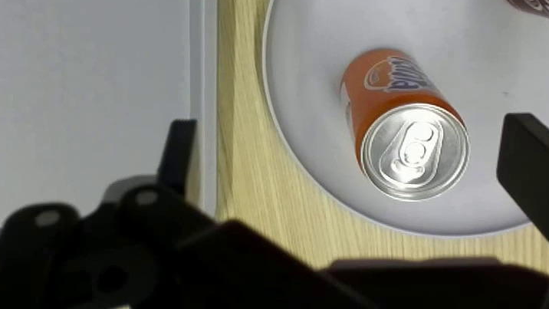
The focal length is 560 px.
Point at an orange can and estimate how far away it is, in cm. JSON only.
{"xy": [408, 129], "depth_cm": 27.8}
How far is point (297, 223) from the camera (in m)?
0.416
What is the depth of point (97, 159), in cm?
40.4
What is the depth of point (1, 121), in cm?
39.8
